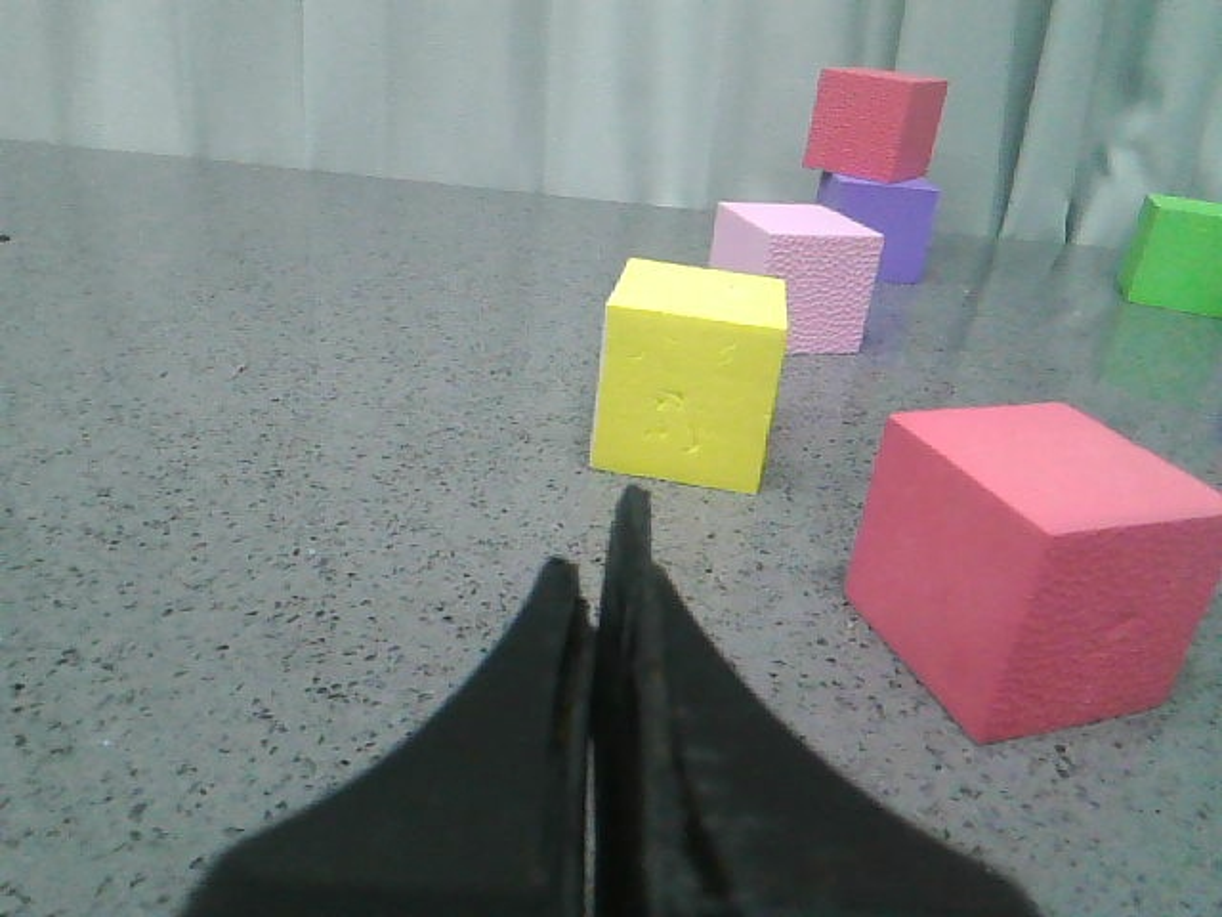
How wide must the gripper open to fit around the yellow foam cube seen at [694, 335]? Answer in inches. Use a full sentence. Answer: The estimated width of the yellow foam cube seen at [694, 335] is 2.3in.
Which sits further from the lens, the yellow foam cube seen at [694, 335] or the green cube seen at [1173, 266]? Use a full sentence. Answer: Of the green cube seen at [1173, 266] and the yellow foam cube seen at [694, 335], the more remote from the camera is the green cube.
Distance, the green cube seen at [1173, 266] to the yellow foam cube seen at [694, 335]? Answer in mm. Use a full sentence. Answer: Measured point to point, the green cube seen at [1173, 266] and the yellow foam cube seen at [694, 335] are 438mm apart.
